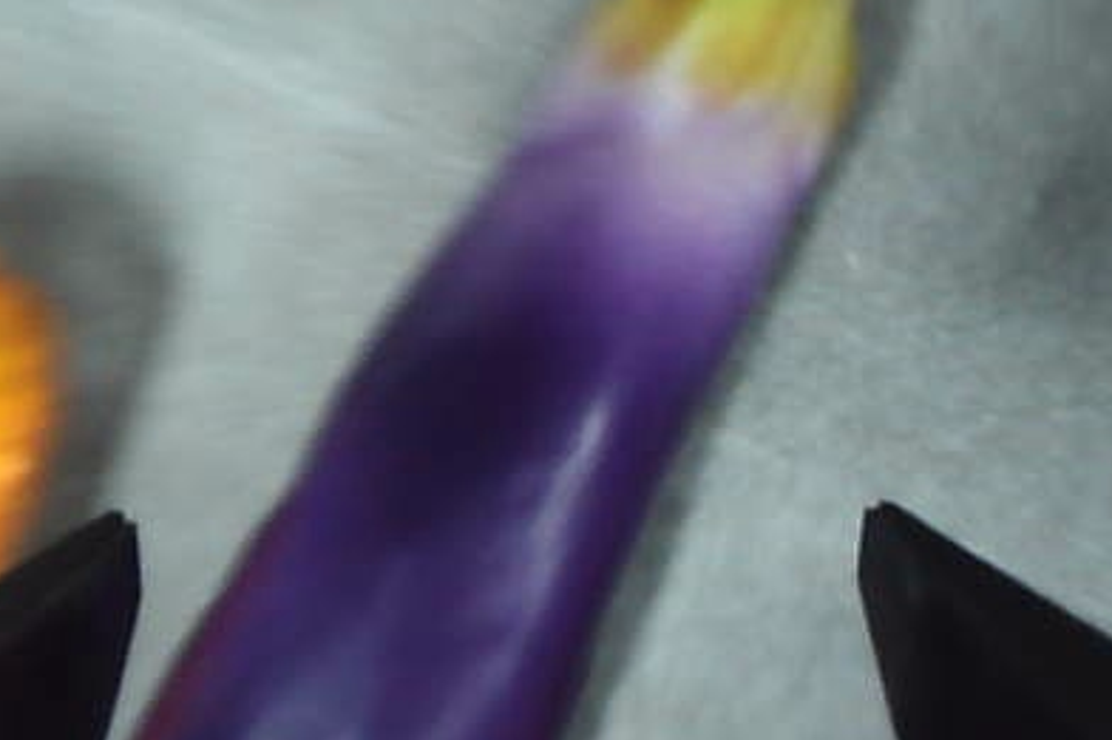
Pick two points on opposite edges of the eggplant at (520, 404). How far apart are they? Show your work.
Actual size ≈ 3.7 cm
Endpoints: (374, 331), (661, 475)
Size in the image = √((661 - 374)² + (475 - 331)²) = 321 px
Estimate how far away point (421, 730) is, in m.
0.127
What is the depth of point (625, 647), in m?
0.178
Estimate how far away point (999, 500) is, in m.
0.166
